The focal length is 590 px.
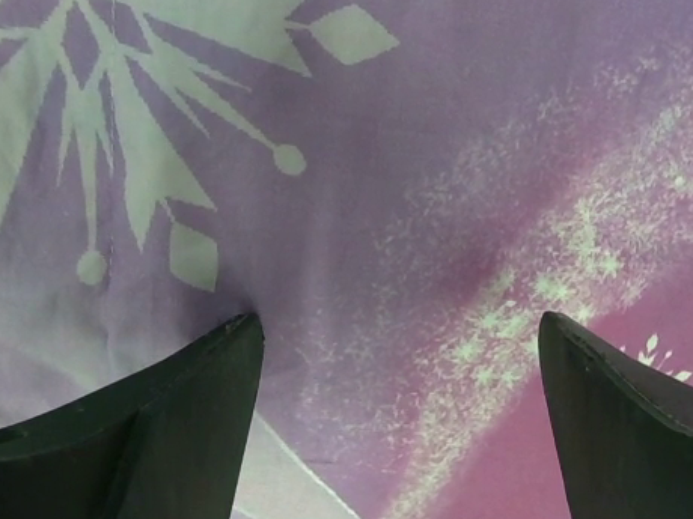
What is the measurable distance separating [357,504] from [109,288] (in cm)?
9.9

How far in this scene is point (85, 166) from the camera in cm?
12.5

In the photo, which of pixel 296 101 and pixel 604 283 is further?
pixel 604 283

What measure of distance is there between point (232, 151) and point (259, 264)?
0.028 meters

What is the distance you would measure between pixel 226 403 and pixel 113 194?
0.050 m

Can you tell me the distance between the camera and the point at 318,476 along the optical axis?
0.173m

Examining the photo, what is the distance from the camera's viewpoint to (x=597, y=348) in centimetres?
11.3

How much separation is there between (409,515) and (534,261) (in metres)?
0.092

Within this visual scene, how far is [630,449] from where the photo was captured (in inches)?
3.44

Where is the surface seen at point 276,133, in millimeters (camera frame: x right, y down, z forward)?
(-15, -28, 130)

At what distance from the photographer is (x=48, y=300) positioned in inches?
5.33

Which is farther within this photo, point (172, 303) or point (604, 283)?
point (604, 283)

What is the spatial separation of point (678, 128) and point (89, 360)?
160 millimetres

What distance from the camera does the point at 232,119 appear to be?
0.416 ft

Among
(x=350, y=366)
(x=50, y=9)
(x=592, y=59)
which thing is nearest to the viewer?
(x=50, y=9)

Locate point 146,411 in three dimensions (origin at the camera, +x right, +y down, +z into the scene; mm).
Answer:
(-29, 22, 89)

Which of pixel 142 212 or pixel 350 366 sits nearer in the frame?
pixel 142 212

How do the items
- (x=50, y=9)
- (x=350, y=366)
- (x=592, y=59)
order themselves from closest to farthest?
(x=50, y=9) → (x=592, y=59) → (x=350, y=366)

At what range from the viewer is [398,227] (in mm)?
145

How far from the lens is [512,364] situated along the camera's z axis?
169 millimetres

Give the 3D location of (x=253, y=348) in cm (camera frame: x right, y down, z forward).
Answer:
(-2.2, 2.2, 14.7)

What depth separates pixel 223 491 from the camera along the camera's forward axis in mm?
123

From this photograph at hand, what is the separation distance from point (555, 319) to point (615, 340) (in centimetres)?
5.1
